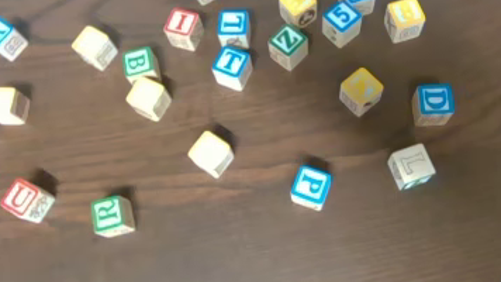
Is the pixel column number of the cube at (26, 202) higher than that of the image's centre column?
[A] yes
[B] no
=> B
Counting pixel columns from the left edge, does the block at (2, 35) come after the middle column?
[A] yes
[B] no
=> B
